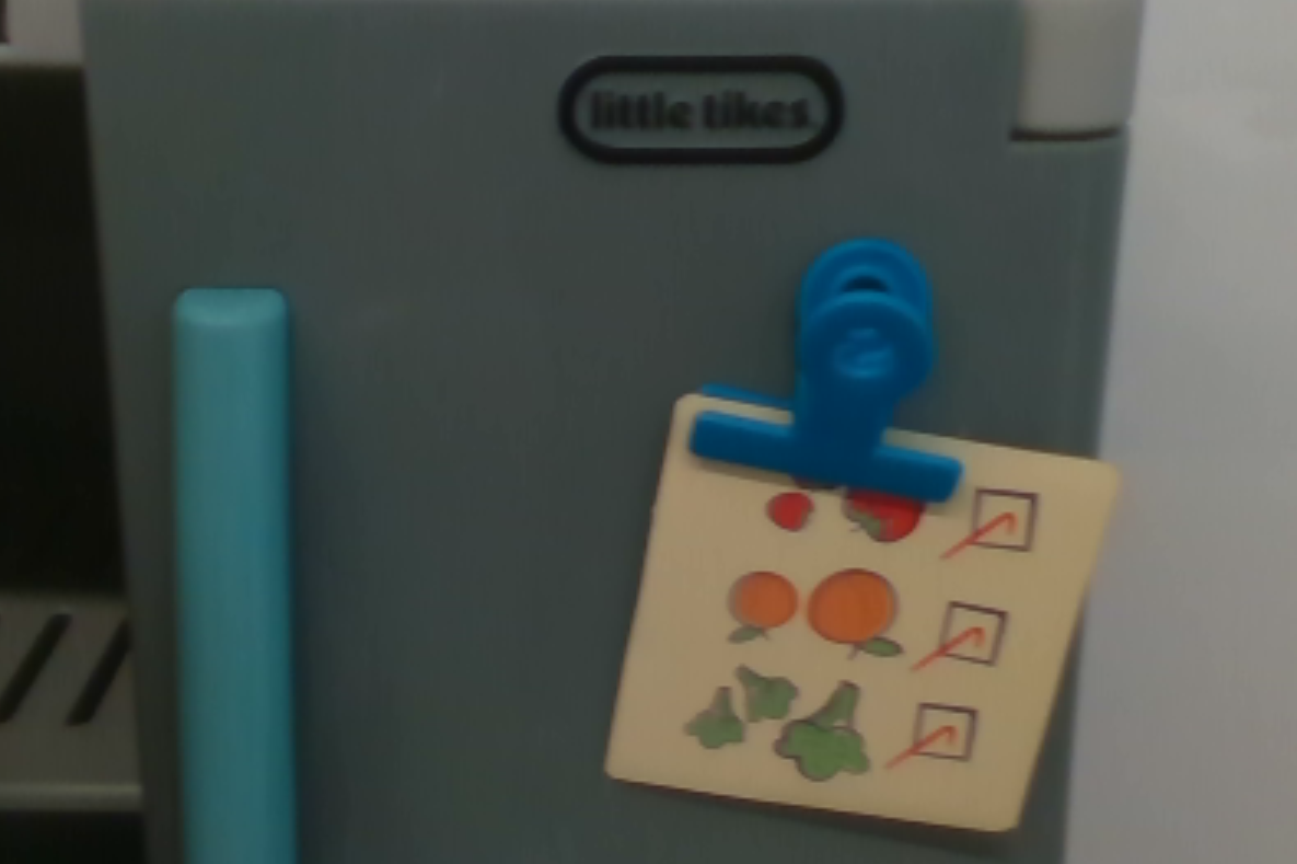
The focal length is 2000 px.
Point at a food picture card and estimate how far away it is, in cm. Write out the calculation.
Location: (868, 629)
Opposite edges: (644, 585), (1065, 654)
Size in the image = √((1065 − 644)² + (654 − 585)²) = 427 px
Real size ≈ 7.7 cm
Distance = focal length × real size ÷ size in the image = 2000 × 7.7 ÷ 427 = 36.1 cm
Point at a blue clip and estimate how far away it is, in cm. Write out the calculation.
Location: (845, 366)
Opposite edges: (821, 484), (870, 239)
Size in the image = √((870 − 821)² + (484 − 239)²) = 250 px
Real size ≈ 4.4 cm
Distance = focal length × real size ÷ size in the image = 2000 × 4.4 ÷ 250 = 35.2 cm
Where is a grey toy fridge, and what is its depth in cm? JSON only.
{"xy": [1072, 24], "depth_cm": 34.0}
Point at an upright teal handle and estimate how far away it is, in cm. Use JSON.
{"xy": [234, 684], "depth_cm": 35.4}
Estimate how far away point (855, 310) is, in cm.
33.5
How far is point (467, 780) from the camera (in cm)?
38.2
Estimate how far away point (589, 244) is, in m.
0.35
